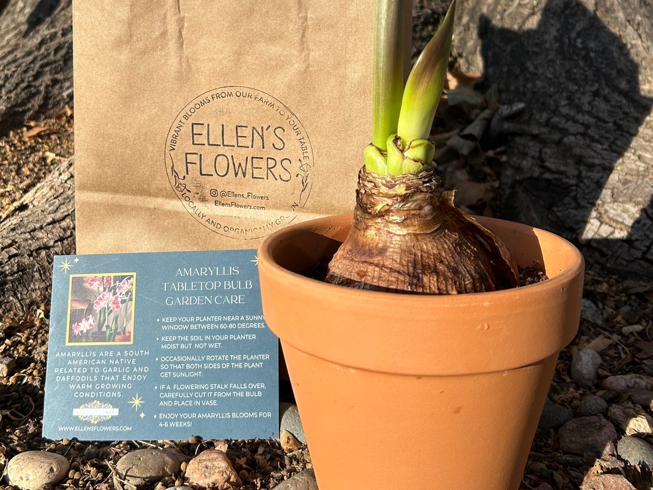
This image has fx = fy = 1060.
- farther from camera (the brown paper gift bag vs the terracotta pot near [420, 391]): The brown paper gift bag.
- camera range to the point at [408, 357]: 47.3 cm.
- distance from camera to the point at [249, 66]: 61.1 cm.
- point-to-point distance the blue care card near [159, 348]–the brown paper gift bag near [217, 92]: 15.3 cm.
- distance camera to the blue care card: 61.9 cm.
- the point at [88, 260] distance to camera: 63.3 cm.
- the point at [205, 124] camera depth: 62.0 cm.
